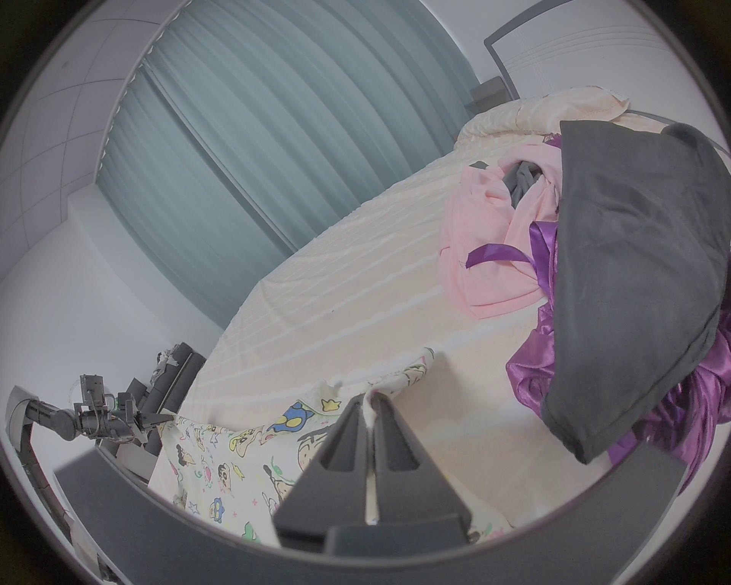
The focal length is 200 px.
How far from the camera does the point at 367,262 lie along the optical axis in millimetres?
412

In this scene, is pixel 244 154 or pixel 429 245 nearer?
pixel 429 245

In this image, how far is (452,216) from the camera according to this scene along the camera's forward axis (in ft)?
0.69

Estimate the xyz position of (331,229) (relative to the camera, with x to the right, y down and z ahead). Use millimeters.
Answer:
(-171, -319, 968)

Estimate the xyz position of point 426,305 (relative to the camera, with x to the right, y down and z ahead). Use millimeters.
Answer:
(73, 15, 226)

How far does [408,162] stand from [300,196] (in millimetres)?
743

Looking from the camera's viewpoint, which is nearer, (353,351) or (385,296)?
(353,351)

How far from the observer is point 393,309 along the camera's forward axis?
0.26 meters

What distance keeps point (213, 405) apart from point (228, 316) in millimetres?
1876

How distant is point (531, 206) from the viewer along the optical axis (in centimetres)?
14.7

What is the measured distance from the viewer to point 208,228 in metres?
1.30

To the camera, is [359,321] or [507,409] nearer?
[507,409]

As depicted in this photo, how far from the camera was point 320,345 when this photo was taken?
0.30 m

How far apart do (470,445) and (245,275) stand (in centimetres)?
186.5

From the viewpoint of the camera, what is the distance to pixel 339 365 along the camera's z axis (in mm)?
241

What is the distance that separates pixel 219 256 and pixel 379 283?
1.74m

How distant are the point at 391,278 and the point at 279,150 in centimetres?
130.1

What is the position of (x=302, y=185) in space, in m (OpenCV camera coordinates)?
(-0.417, -0.715, 1.183)

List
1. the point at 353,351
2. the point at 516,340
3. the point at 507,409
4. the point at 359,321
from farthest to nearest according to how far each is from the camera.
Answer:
the point at 359,321 → the point at 353,351 → the point at 516,340 → the point at 507,409

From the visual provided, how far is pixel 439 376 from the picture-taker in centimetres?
15.7

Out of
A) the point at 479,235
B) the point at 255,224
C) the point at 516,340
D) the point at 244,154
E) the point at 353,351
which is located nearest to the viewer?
the point at 516,340

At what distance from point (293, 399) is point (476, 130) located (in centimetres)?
108.6

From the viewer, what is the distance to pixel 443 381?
0.15 meters
